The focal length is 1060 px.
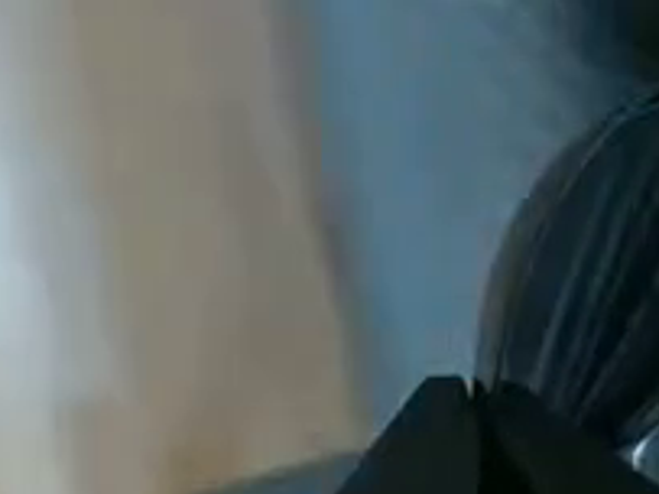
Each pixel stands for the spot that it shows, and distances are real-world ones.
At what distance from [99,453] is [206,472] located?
3.6cm

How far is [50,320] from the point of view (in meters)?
0.32

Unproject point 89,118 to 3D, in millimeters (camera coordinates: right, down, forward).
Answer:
(-76, -41, 337)

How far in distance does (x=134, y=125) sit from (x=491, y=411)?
0.869 ft

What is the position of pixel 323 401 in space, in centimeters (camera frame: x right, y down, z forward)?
(-0.2, 5.3, 36.3)

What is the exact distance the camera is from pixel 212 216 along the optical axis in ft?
1.16

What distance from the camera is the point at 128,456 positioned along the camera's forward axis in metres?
0.33

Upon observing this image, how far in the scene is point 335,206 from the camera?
375mm

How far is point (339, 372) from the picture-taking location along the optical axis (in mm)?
368

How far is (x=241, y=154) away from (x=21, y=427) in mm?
114

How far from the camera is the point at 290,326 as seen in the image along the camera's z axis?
361 mm

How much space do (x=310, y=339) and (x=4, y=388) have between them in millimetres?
102

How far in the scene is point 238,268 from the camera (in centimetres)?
35.5

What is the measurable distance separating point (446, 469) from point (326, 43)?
0.31m

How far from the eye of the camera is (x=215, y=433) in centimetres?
34.3

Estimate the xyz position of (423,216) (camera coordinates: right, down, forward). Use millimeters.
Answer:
(34, -11, 374)

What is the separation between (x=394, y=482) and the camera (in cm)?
8.1
